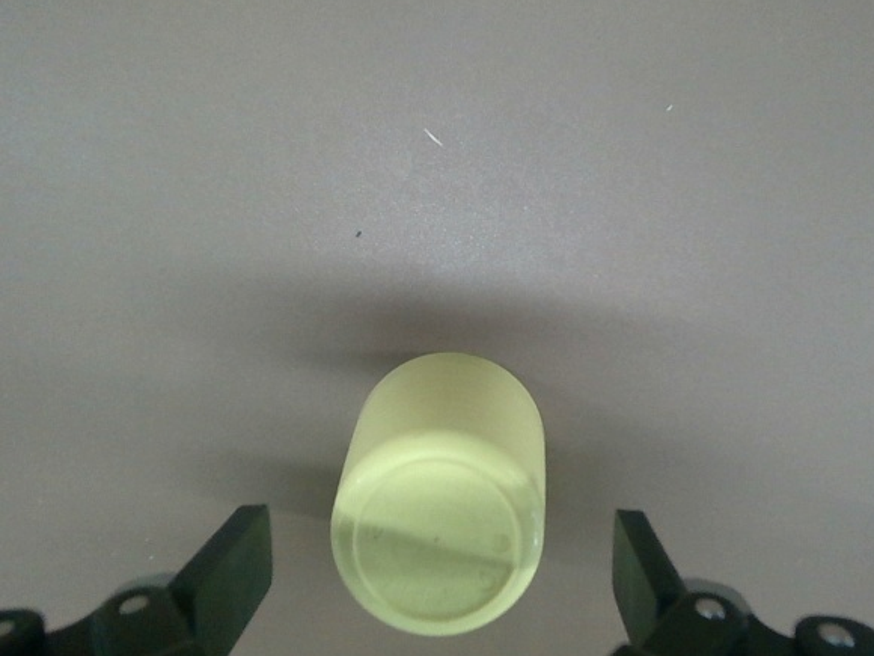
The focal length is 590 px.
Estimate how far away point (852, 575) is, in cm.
24.0
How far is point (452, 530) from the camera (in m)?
0.149
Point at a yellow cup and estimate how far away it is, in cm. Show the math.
Position in the image: (442, 493)
Edges: (336, 494), (546, 494)
Span in pixels = 546 - 336 = 210 px
Real span ≈ 5.5 cm
Distance from the camera = focal length × real span / span in pixels = 590 × 5.5 / 210 = 15.5 cm
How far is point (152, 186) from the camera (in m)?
0.223
